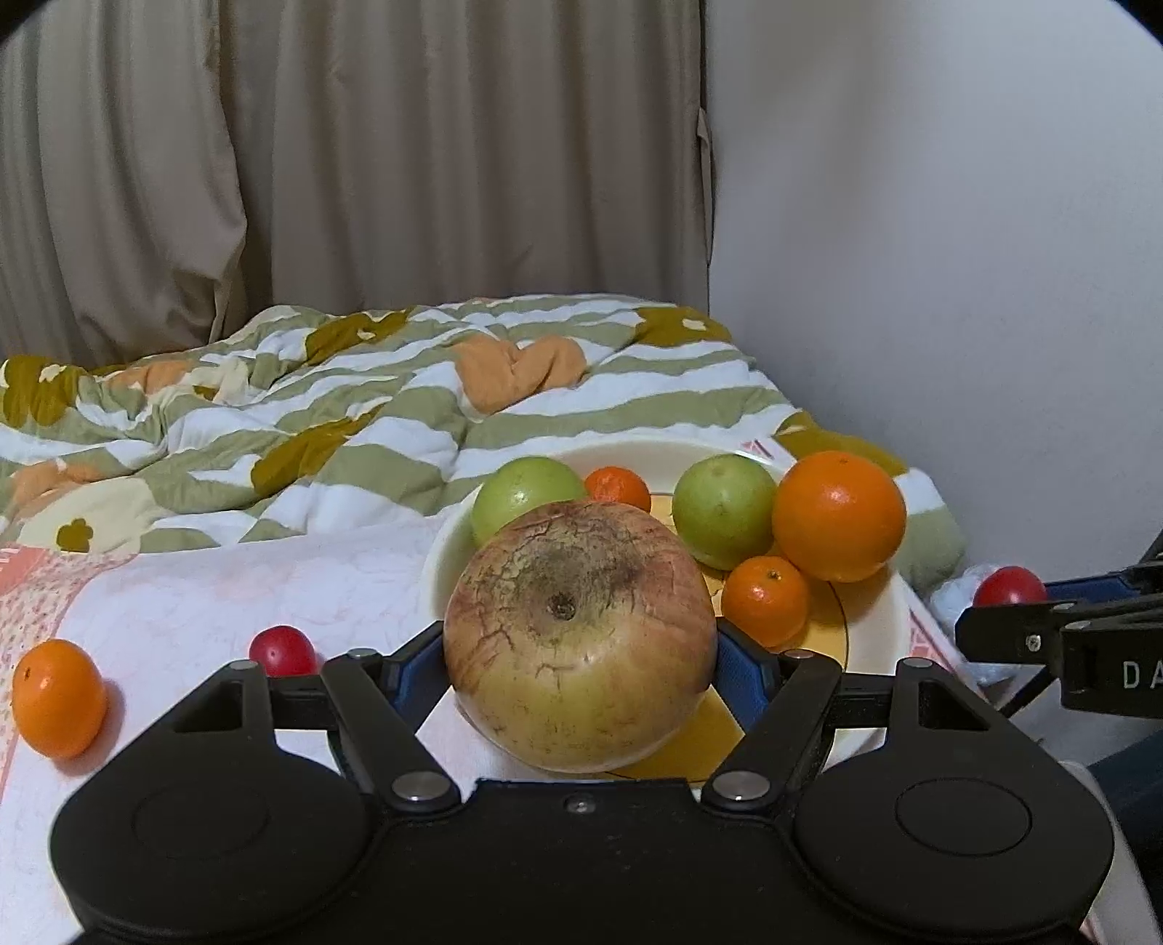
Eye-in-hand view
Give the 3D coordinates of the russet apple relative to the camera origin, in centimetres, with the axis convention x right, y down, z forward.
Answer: [-0.1, 2.8, 11.3]
